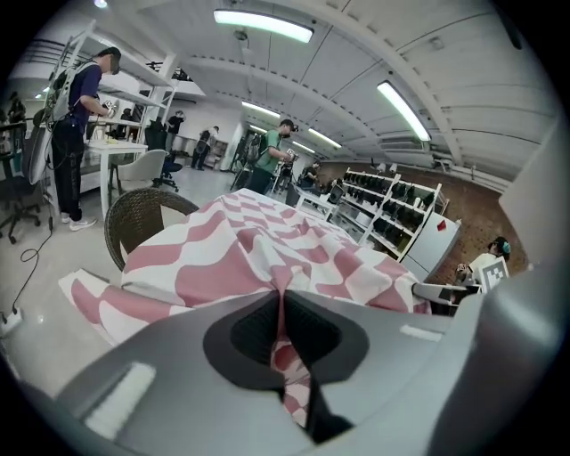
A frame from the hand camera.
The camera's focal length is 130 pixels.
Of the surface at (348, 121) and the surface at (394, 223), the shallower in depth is the surface at (394, 223).
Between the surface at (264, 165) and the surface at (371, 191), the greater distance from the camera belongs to the surface at (371, 191).
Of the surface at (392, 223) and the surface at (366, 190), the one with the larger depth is the surface at (366, 190).
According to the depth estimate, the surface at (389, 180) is 8.1 feet from the camera.
